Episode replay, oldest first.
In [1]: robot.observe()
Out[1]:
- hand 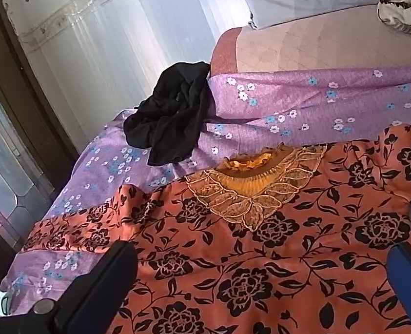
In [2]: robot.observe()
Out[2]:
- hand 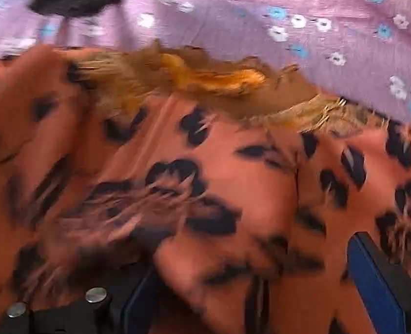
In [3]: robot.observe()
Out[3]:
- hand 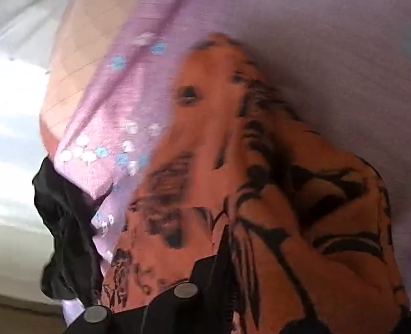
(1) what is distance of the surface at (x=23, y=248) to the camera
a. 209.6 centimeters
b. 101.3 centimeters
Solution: b
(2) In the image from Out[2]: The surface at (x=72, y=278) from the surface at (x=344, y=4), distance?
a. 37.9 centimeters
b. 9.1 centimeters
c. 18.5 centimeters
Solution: a
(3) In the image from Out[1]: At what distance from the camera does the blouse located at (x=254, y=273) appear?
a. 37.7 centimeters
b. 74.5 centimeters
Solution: a
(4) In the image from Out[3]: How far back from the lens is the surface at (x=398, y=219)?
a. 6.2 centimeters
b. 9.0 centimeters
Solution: b
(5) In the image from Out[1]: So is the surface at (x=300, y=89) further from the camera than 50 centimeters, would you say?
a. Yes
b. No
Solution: a
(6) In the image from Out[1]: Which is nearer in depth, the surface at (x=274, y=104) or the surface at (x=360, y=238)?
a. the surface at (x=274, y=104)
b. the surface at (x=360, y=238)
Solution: b
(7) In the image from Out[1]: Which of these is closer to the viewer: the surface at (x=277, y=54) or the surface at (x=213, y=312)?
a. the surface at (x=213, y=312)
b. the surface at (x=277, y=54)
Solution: a
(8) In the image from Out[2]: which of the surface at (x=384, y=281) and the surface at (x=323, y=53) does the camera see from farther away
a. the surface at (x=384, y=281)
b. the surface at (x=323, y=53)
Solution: b
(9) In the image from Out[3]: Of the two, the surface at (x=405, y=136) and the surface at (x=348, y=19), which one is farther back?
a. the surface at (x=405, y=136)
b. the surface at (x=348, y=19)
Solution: b
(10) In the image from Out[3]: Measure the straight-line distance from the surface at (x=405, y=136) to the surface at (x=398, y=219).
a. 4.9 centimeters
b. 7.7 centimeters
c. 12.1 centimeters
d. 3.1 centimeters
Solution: d
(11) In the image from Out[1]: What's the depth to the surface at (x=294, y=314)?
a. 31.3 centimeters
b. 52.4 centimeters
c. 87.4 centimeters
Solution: a
